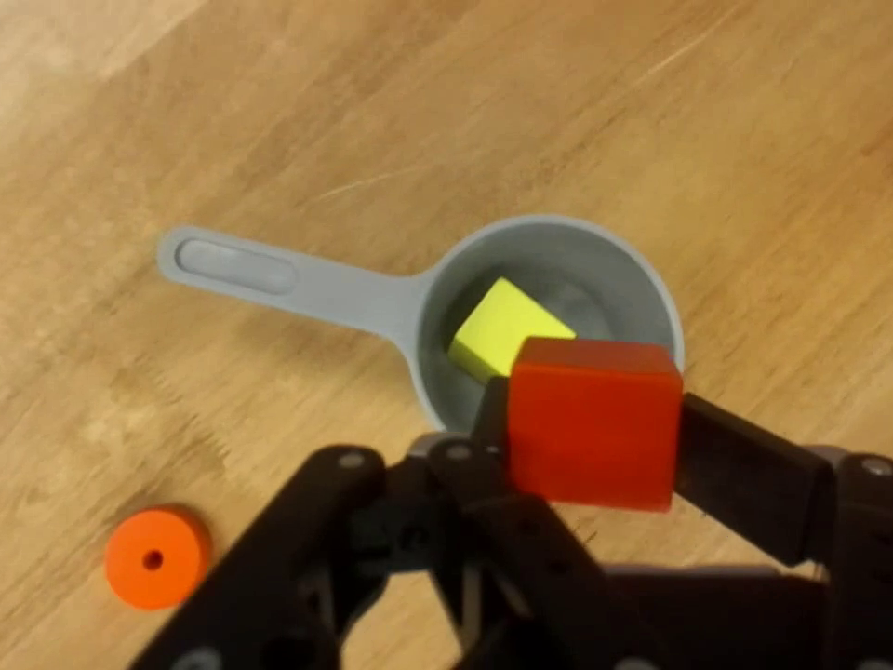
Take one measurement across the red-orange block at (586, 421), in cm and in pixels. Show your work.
True span ≈ 3.4 cm
Opposite edges: (507, 415), (679, 430)
Apparent span = √((679 - 507)² + (430 - 415)²) = 173 px
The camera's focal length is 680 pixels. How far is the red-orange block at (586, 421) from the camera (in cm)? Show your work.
Distance = focal length × true span / apparent span = 680 × 3.4 / 173 = 13.4 cm
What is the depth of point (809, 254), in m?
0.283
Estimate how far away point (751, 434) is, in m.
0.134
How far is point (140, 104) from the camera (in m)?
0.283
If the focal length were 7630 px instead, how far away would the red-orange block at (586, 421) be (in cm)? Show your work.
Distance = focal length × true span / apparent span = 7630 × 3.4 / 173 = 150.0 cm
